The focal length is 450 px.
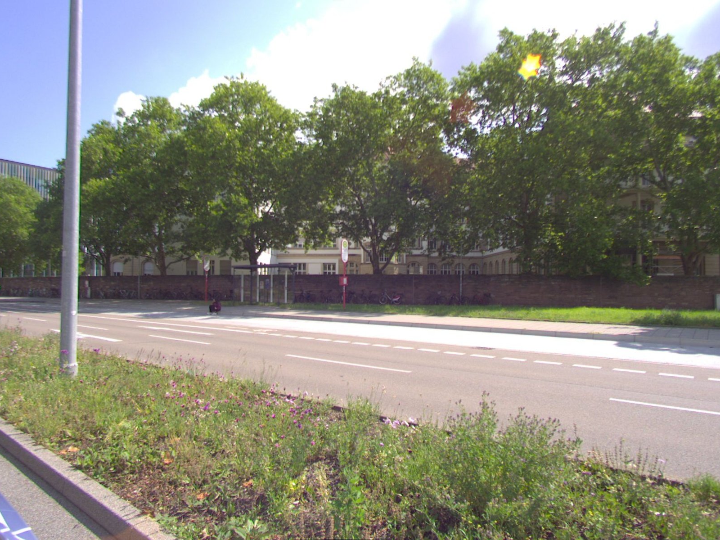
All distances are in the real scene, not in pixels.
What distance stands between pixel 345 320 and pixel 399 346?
7.09 meters

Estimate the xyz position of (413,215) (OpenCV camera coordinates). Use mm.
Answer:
(3454, -3394, 29112)

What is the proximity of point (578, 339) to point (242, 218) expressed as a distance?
22.7m

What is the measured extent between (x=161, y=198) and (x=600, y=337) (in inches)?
1223

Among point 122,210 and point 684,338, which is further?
point 122,210

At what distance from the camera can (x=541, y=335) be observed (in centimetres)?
1396

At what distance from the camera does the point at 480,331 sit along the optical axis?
15120 mm

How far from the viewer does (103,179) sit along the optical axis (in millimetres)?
35565

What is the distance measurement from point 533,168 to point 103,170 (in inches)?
1275

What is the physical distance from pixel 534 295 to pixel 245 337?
25249 millimetres

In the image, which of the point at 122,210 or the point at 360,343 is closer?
the point at 360,343

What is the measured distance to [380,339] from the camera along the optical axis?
1375 centimetres

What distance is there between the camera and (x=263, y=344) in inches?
459

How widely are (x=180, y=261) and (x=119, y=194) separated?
1802cm

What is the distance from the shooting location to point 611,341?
1279 cm

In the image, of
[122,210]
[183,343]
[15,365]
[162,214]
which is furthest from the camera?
[162,214]

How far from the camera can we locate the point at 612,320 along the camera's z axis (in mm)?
15738

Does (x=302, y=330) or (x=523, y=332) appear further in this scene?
(x=302, y=330)

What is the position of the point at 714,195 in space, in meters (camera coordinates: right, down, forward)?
(20.85, -4.24, 27.34)

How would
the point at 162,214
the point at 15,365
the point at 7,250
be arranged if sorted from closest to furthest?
the point at 15,365 < the point at 162,214 < the point at 7,250

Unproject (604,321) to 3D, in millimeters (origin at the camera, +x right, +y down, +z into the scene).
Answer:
(8325, 1696, 15718)

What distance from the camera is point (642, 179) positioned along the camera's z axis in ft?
139

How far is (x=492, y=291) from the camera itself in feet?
109
